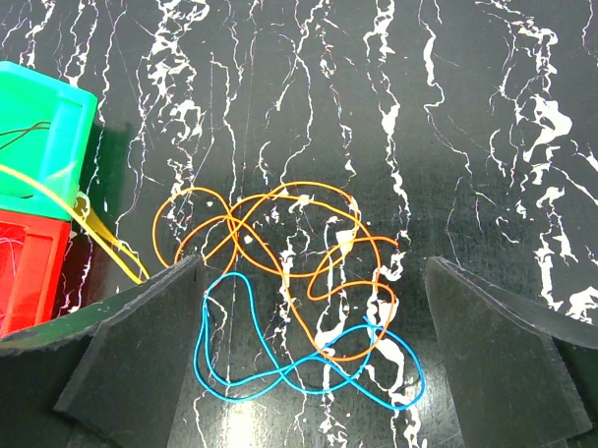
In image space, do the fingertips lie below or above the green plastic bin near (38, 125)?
Below

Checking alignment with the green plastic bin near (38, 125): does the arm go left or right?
Left

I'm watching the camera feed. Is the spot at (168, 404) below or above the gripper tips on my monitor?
Below

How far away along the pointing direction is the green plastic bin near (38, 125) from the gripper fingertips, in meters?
About 0.237 meters

